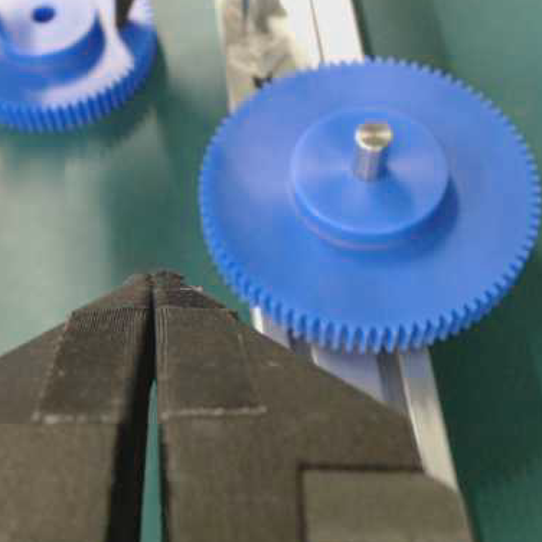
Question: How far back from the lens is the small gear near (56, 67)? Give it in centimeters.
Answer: Approximately 42.0 cm.

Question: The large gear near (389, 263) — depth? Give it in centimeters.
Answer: Approximately 32.0 cm.

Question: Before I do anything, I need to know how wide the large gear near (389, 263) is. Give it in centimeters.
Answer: Approximately 11.9 cm.

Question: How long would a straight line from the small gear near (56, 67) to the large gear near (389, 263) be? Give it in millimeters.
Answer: Approximately 184 mm.

